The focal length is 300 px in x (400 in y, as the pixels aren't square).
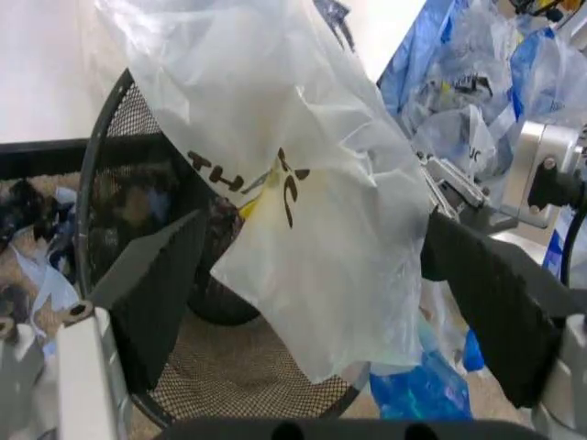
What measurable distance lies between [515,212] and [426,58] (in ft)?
2.77

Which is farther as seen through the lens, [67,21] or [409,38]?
[409,38]

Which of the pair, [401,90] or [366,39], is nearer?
[366,39]

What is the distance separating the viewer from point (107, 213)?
459 mm

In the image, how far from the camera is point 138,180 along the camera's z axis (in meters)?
0.50

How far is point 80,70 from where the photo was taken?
373 millimetres

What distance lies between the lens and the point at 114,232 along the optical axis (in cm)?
44.8

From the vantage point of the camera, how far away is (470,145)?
1.956 ft

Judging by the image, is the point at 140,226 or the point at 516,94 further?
the point at 516,94

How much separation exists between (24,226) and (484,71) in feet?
3.38

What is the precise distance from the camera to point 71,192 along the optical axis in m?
0.43

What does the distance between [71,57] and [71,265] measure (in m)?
0.20

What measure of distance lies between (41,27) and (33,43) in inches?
0.73

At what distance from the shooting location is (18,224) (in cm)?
39.5

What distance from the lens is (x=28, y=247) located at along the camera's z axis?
394 mm

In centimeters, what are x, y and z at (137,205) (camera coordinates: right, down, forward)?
(-25.9, -2.1, 49.1)

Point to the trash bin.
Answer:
[248,368]

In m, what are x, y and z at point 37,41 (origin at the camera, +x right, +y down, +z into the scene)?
(-0.288, -0.152, 0.330)
